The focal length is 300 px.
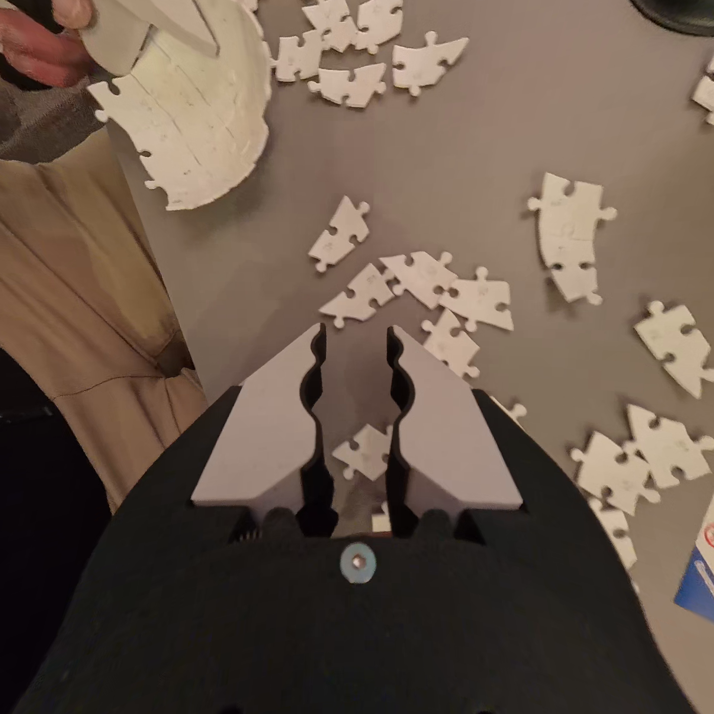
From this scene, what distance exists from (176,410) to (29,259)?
0.542ft

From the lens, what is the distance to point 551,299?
15.8cm

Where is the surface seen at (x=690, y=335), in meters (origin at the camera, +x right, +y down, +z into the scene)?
(0.160, -0.010, 0.144)

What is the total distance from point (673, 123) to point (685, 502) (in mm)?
188

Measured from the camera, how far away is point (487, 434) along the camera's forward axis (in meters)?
0.08

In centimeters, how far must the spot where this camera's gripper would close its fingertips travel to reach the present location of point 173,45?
20.1

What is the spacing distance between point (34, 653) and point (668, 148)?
40.8cm

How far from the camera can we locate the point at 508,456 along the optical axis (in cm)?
7.3

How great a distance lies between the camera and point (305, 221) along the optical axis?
18.4 cm

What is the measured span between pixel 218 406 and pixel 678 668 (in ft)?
0.78

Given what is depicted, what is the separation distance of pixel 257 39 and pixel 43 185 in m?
0.24

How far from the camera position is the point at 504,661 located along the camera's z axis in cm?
4.0

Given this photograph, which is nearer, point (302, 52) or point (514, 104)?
point (514, 104)

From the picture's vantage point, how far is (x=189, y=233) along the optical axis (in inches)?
7.77

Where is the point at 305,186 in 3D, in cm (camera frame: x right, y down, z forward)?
(-3.2, -10.5, 18.5)

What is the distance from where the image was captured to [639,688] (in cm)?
4.0

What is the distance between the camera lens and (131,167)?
0.21 meters

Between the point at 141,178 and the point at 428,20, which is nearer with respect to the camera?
the point at 428,20

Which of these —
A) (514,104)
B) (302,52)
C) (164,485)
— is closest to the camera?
(164,485)

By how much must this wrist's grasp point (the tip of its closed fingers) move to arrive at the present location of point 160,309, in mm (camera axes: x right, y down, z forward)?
(-185, -30, 129)

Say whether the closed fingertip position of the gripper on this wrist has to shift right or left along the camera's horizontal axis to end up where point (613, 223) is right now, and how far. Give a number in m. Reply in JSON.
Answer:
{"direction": "right", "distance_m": 0.131}

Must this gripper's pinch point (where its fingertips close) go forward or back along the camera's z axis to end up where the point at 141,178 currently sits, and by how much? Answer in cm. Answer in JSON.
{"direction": "forward", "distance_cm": 5.3}

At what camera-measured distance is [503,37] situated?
0.17 m

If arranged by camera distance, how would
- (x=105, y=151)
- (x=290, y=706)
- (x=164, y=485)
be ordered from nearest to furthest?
(x=290, y=706) < (x=164, y=485) < (x=105, y=151)

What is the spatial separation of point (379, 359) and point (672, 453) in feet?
0.48

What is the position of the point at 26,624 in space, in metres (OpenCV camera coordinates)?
(-0.166, 0.135, 0.150)

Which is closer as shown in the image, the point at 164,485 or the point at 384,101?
the point at 164,485
